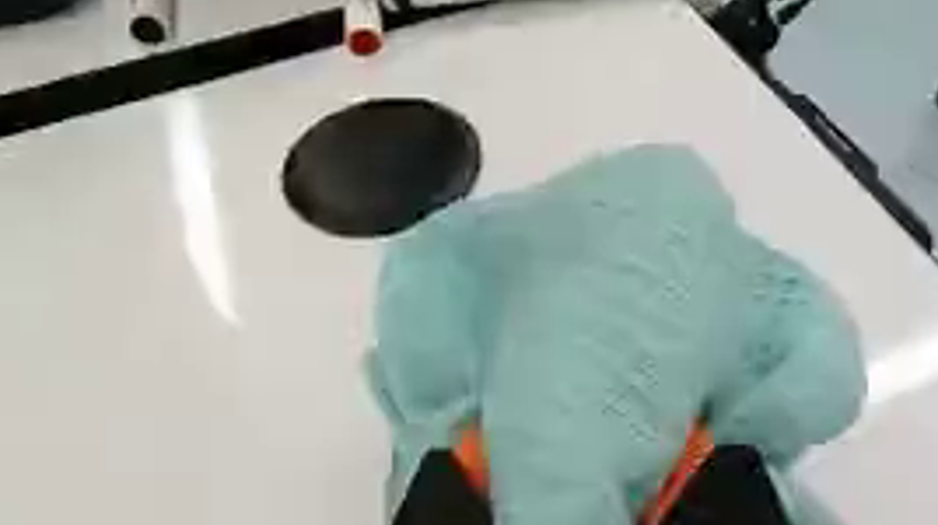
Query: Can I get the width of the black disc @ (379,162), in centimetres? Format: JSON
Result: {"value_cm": 8.8}
